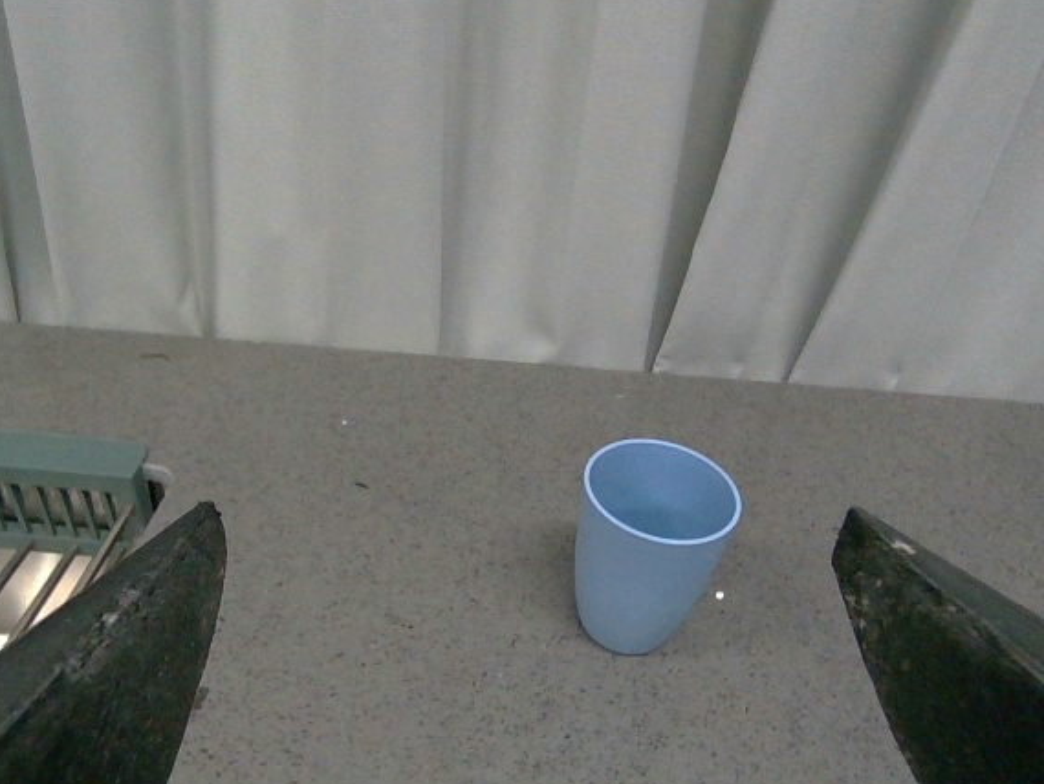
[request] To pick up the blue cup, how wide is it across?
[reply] 2.8 inches
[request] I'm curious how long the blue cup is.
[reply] 4.6 inches
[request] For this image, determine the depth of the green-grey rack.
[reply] 19.5 inches
